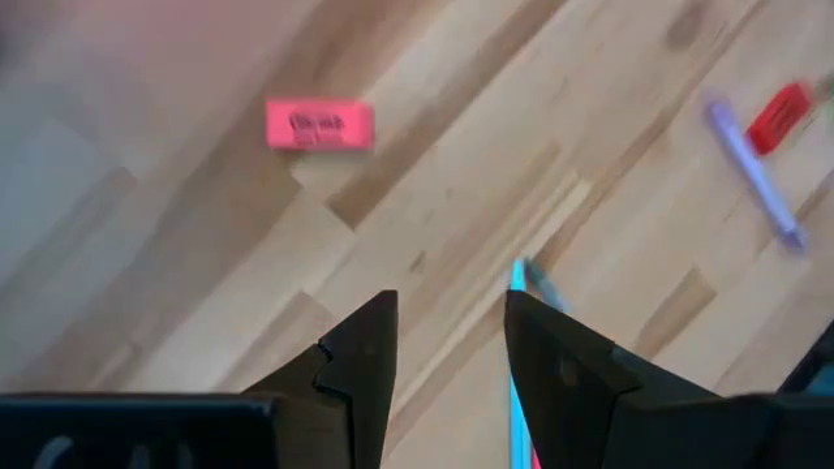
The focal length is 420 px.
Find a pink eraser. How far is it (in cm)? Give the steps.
Location: (310, 124)
Edge pixels: (267, 124), (373, 124)
Span in pixels = 373 - 267 = 106 px
Physical span: about 5.1 cm
Depth = focal length * physical span / span in pixels = 420 * 5.1 / 106 = 20.2 cm
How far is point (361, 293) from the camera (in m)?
0.228
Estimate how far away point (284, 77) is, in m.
0.205
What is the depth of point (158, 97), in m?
0.194
